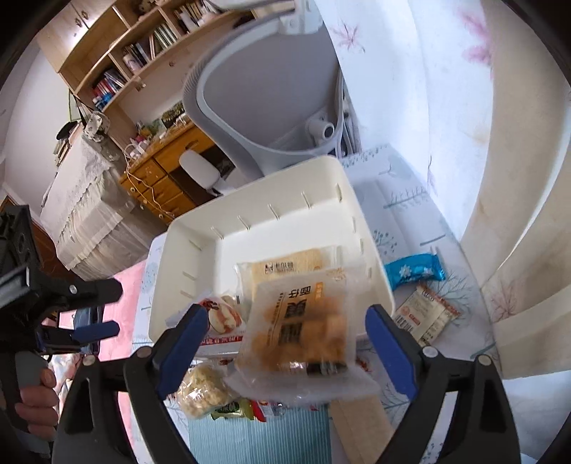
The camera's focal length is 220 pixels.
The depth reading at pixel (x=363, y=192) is 34 centimetres.
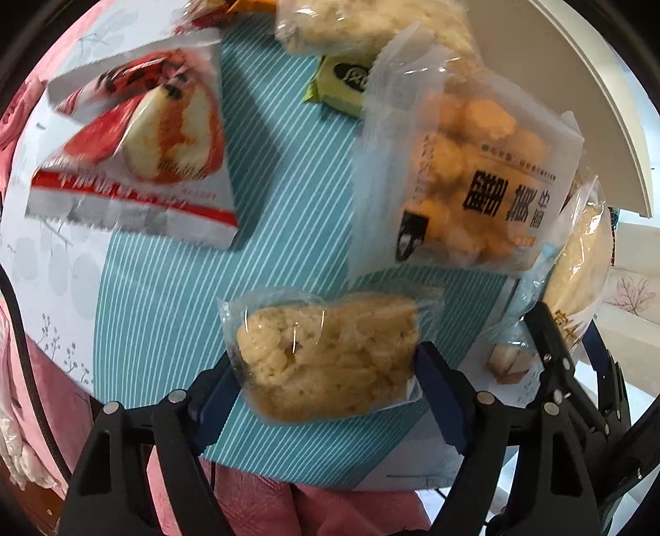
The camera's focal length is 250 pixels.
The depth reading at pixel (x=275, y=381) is 9 centimetres.
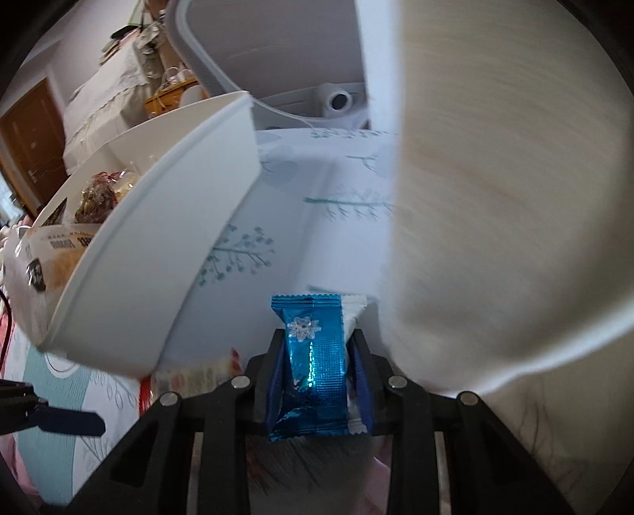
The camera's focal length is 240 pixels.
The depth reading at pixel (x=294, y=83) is 36 centimetres.
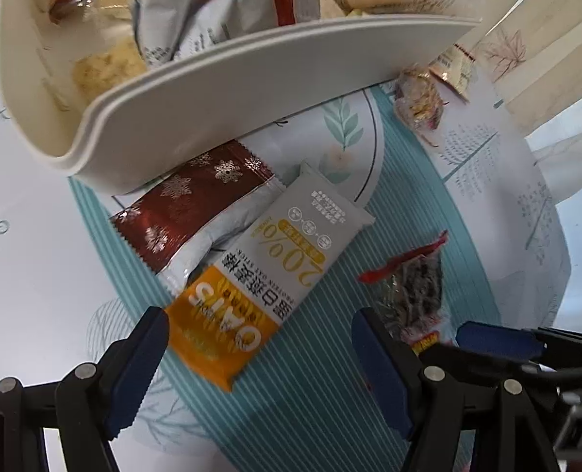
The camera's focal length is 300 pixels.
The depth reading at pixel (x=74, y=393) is 6 centimetres.
